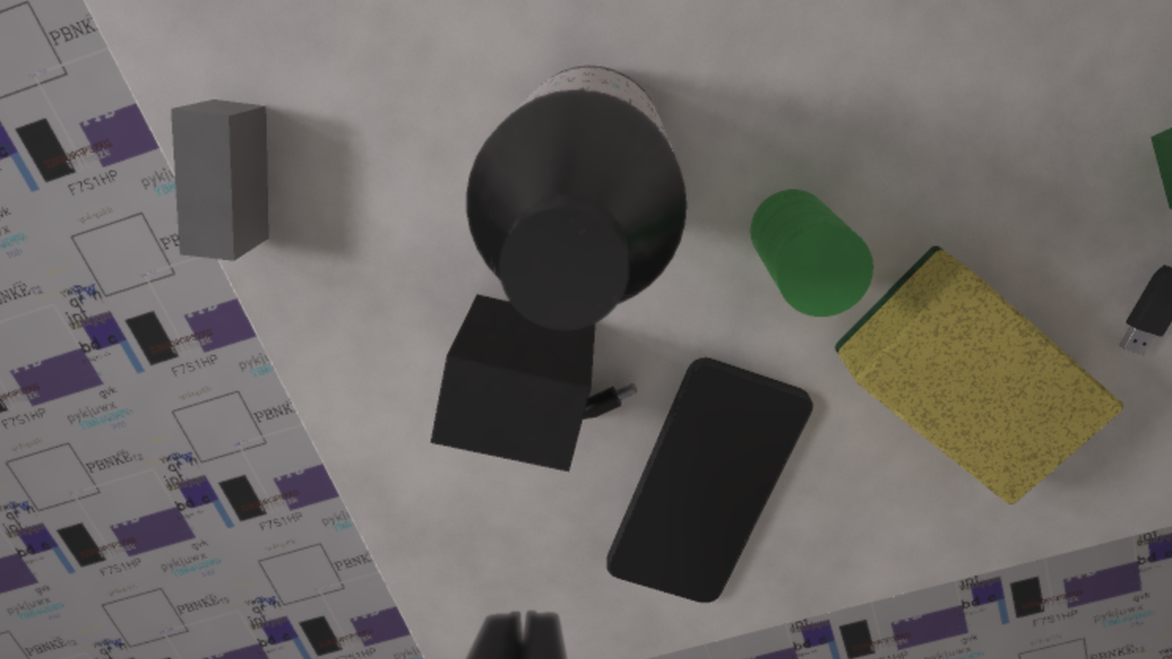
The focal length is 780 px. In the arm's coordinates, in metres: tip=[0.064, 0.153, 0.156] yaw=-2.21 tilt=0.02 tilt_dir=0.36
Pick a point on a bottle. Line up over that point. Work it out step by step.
Bottle: pixel (568, 234)
Spot straight below the gripper: (574, 297)
Offset right in the image ≈ -0.001 m
Offset up in the image ≈ 0.016 m
Image right, in the arm's axes = (cos(yaw), sin(yaw)) = (cos(-2.21), sin(-2.21)) = (-0.597, -0.803)
Image up, in the arm's axes = (-sin(yaw), cos(yaw)) = (0.803, -0.597)
Move = offset right × image right + offset up × image up = -0.001 × (-0.597, -0.803) + 0.016 × (0.803, -0.597) = (0.013, -0.009) m
Goal = tip + move = (0.064, 0.153) + (0.013, -0.009) = (0.077, 0.144) m
Distance to move = √(0.013² + (-0.009)²) = 0.016 m
Already lined up (within 0.02 m)? 0.016 < 0.02, so yes
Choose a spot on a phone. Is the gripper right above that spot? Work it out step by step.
Phone: pixel (707, 480)
Spot straight below the gripper: (574, 297)
Offset right in the image ≈ 0.055 m
Offset up in the image ≈ -0.175 m
Image right, in the arm's axes = (cos(yaw), sin(yaw)) = (cos(-2.21), sin(-2.21)) = (-0.597, -0.803)
Image up, in the arm's axes = (-sin(yaw), cos(yaw)) = (0.803, -0.597)
Move = offset right × image right + offset up × image up = 0.055 × (-0.597, -0.803) + (-0.175) × (0.803, -0.597) = (-0.173, 0.060) m
Goal = tip + move = (0.064, 0.153) + (-0.173, 0.060) = (-0.109, 0.213) m
Distance to move = √((-0.173)² + 0.060²) = 0.183 m
Lined up (within 0.02 m)? 0.183 ≥ 0.02, so no
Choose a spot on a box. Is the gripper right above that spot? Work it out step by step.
Box: pixel (515, 387)
Spot straight below the gripper: (574, 297)
Offset right in the image ≈ -0.034 m
Offset up in the image ≈ -0.084 m
Image right, in the arm's axes = (cos(yaw), sin(yaw)) = (cos(-2.21), sin(-2.21)) = (-0.597, -0.803)
Image up, in the arm's axes = (-sin(yaw), cos(yaw)) = (0.803, -0.597)
Move = offset right × image right + offset up × image up = -0.034 × (-0.597, -0.803) + (-0.084) × (0.803, -0.597) = (-0.047, 0.077) m
Goal = tip + move = (0.064, 0.153) + (-0.047, 0.077) = (0.017, 0.230) m
Distance to move = √((-0.047)² + 0.077²) = 0.090 m
Lined up (within 0.02 m)? 0.090 ≥ 0.02, so no
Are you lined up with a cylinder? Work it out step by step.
Cylinder: pixel (811, 254)
Spot straight below the gripper: (574, 297)
Offset right in the image ≈ 0.088 m
Offset up in the image ≈ -0.031 m (measured in the arm's xy plane; from this camera angle, the point appears above the landing spot)
Image right, in the arm's axes = (cos(yaw), sin(yaw)) = (cos(-2.21), sin(-2.21)) = (-0.597, -0.803)
Image up, in the arm's axes = (-sin(yaw), cos(yaw)) = (0.803, -0.597)
Move = offset right × image right + offset up × image up = 0.088 × (-0.597, -0.803) + (-0.031) × (0.803, -0.597) = (-0.077, -0.052) m
Goal = tip + move = (0.064, 0.153) + (-0.077, -0.052) = (-0.013, 0.101) m
Distance to move = √((-0.077)² + (-0.052)²) = 0.093 m
Lined up (within 0.02 m)? 0.093 ≥ 0.02, so no
